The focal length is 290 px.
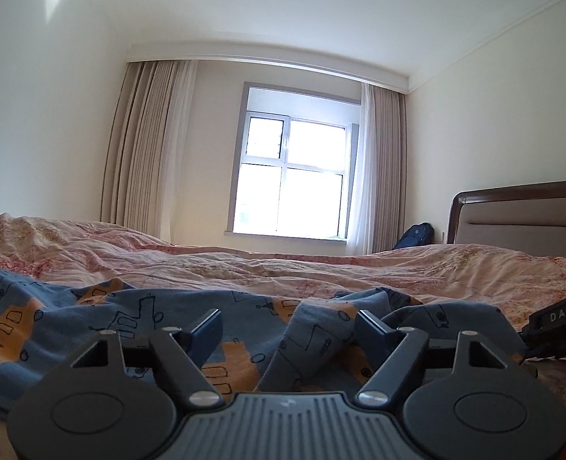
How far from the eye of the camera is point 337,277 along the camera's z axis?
500mm

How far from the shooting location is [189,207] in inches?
109.17

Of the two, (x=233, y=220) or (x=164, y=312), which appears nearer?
(x=164, y=312)

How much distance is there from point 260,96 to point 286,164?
0.935 metres

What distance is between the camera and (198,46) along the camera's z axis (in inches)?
98.49

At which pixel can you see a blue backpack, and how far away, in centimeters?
[416, 235], 246.6 centimeters

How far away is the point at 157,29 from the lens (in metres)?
2.186

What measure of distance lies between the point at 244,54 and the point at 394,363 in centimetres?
314.2

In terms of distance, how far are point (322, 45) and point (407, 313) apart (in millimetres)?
3045

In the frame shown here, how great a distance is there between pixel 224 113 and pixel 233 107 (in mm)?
119

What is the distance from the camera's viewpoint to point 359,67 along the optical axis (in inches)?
107.73

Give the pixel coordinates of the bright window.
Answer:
[294,178]

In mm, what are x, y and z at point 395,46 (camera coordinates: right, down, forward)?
(1095, -1843, 2285)

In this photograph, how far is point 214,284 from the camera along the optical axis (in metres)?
0.402

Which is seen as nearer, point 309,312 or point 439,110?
point 309,312

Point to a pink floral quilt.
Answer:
(402, 271)

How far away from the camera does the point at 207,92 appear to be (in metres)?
2.795

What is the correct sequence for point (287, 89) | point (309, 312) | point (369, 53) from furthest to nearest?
point (287, 89), point (369, 53), point (309, 312)

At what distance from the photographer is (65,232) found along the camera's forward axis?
54.4 centimetres

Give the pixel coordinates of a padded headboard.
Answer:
(526, 217)

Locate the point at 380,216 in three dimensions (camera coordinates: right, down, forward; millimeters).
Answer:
(1012, -142, 2894)
